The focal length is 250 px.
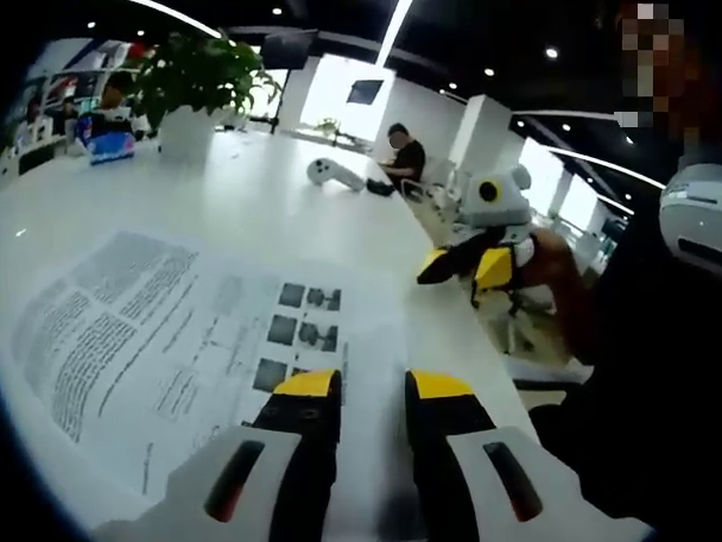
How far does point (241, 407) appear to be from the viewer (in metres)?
0.088

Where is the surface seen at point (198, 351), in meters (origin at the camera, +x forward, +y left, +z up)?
(0.103, 0.082, -0.040)

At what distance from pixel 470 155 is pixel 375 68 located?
8.538 ft

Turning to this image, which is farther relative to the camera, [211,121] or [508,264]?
[211,121]

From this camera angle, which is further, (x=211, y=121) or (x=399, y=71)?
(x=399, y=71)

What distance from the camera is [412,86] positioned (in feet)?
13.576

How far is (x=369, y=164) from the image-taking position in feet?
3.776

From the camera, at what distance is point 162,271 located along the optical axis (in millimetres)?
137

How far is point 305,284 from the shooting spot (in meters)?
0.180

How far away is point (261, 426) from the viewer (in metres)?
0.063

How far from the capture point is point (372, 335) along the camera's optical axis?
0.509 feet

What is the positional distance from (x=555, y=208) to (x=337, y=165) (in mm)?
6285

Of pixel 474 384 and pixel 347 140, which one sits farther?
pixel 347 140

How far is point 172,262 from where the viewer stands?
0.149 meters

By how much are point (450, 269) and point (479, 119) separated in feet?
16.889

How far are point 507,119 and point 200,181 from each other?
5.610 metres

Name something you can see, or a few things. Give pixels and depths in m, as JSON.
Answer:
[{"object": "white controller", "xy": [333, 169], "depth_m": 0.510}]

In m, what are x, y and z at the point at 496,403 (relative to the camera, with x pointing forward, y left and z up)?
(0.142, -0.096, -0.095)
